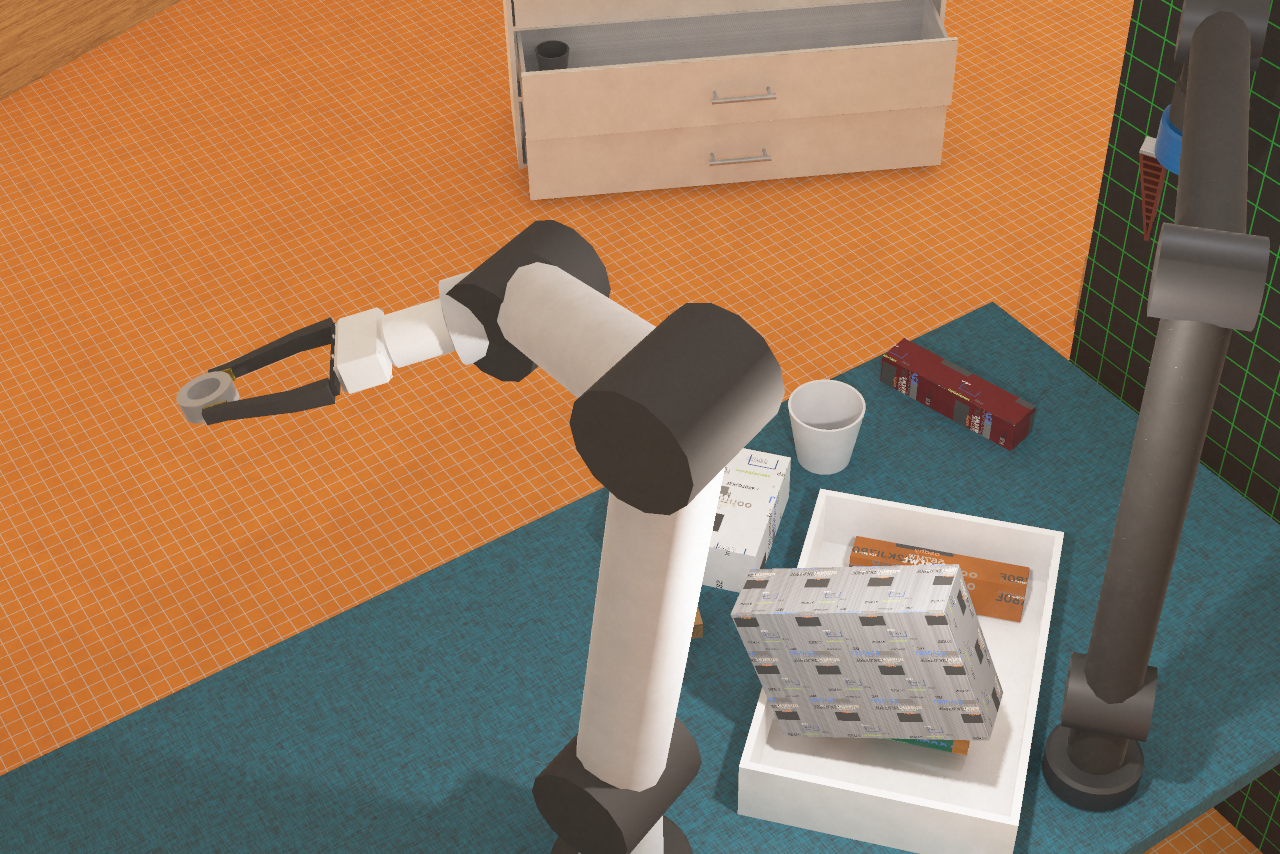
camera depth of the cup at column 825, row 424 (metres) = 2.18
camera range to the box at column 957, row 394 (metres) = 2.18
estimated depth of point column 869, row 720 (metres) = 1.77
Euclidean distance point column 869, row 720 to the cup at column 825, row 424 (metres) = 0.50
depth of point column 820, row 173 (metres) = 3.84
